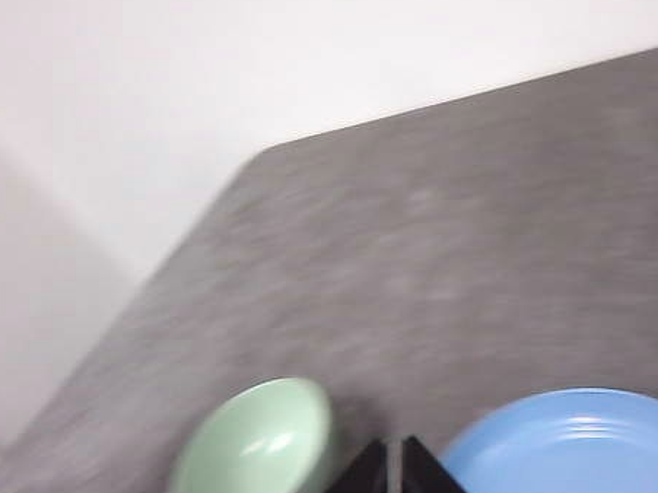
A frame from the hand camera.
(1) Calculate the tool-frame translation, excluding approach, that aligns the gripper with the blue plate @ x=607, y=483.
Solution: right 5.1 in, down 6.8 in
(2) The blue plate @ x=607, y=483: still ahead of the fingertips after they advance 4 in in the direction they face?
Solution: yes
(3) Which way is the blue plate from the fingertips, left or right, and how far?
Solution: right 5.1 in
